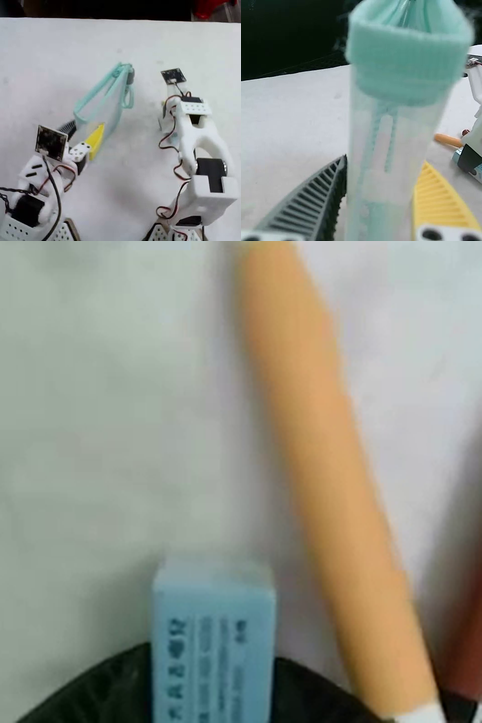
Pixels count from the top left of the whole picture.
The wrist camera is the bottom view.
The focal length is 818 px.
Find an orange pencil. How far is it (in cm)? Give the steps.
Location: (330, 469)
Opposite edges: (300, 515), (377, 493)
Span in the image = √((377 − 300)² + (515 − 493)²) = 80 px
Physical span ≈ 1.2 cm
Depth = focal length × physical span ÷ span in the image = 818 × 1.2 ÷ 80 = 12.3 cm
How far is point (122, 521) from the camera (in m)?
0.131
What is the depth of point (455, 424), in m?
0.130
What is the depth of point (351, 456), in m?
0.124
